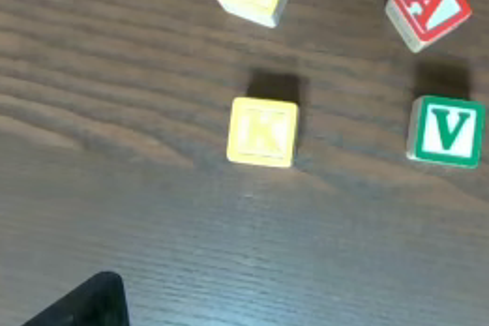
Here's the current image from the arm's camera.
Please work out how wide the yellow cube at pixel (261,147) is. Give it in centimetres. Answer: 3.0 cm
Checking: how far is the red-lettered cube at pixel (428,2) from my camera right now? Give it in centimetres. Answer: 28.8 cm
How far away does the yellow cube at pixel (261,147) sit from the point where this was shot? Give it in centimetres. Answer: 28.3 cm
